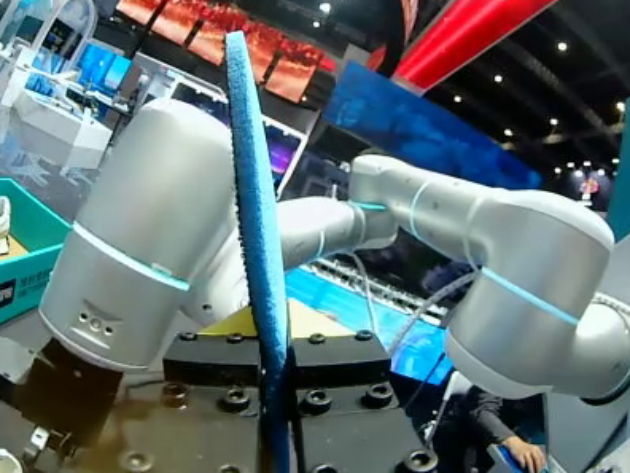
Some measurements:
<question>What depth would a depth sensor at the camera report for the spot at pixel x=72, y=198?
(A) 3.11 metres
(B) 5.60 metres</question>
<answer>(A)</answer>
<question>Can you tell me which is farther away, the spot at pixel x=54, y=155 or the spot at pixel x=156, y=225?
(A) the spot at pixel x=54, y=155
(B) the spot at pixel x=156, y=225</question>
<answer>(A)</answer>
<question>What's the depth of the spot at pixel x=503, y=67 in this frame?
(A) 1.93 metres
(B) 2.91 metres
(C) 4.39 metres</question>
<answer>(C)</answer>
